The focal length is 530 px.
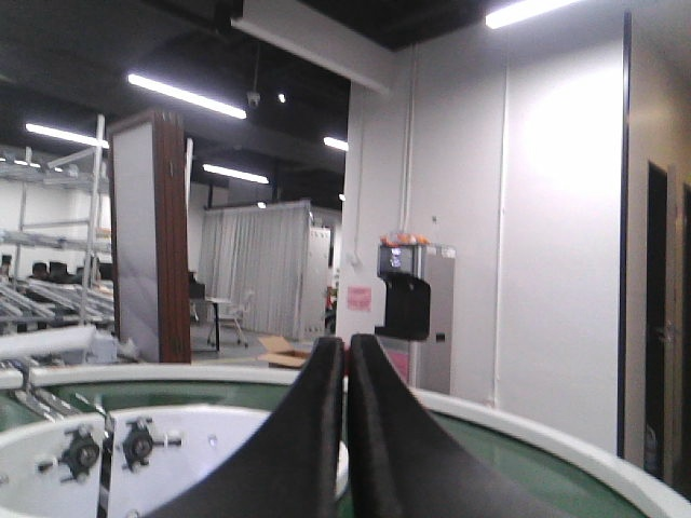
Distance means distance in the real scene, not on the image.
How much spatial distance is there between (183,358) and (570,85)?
2.975 m

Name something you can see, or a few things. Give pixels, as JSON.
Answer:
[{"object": "central ring", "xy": [81, 458]}]

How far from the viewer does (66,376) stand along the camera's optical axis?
1.520 metres

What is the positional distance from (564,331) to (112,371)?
2.720 metres

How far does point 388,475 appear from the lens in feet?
0.221

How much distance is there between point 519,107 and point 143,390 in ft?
10.562

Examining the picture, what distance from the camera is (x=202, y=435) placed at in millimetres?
1178

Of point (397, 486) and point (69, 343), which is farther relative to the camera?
point (69, 343)

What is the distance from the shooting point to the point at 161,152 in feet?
7.022

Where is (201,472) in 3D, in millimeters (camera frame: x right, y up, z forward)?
(-314, -501, 1164)

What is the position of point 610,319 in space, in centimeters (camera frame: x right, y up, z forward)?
(156.8, -47.2, 320.3)

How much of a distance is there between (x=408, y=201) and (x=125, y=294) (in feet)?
8.534

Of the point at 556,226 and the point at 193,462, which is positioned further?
the point at 556,226

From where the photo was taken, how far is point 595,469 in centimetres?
103.1

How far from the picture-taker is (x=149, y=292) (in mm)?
2181

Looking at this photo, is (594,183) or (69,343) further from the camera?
(594,183)

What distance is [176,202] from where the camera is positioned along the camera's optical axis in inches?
85.61

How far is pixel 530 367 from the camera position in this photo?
3.484 meters
